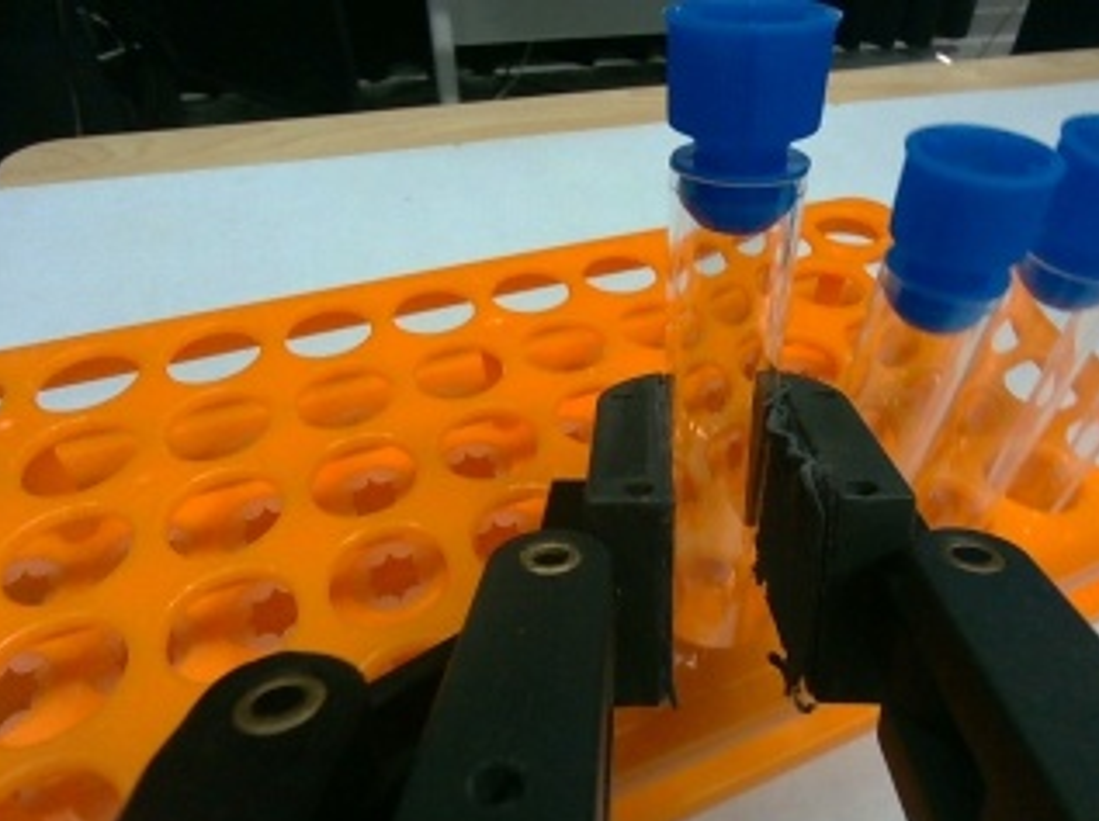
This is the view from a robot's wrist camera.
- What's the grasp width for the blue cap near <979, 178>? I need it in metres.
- 0.014 m
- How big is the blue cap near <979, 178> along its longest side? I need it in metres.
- 0.022 m
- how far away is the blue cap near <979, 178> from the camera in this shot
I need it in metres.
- 0.074 m
